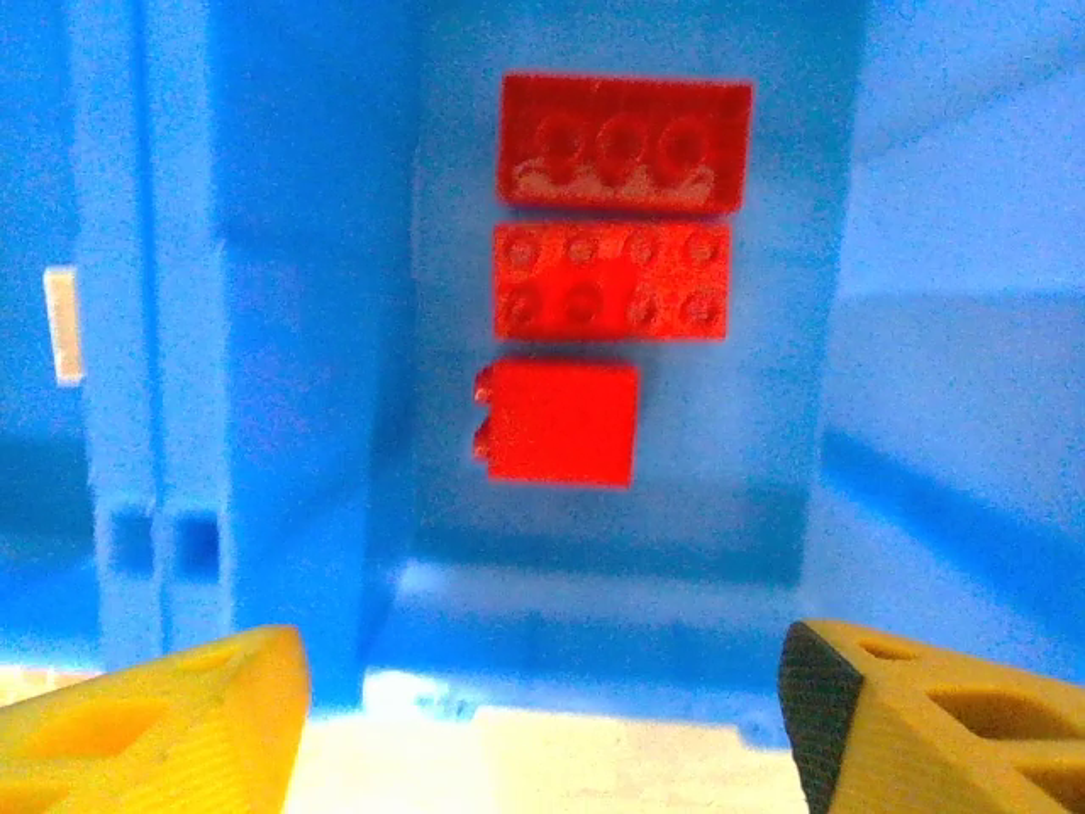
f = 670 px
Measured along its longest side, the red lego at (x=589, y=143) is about 2.5 inches.
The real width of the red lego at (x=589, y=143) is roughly 1.2 inches.
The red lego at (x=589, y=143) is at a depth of 6.8 inches.
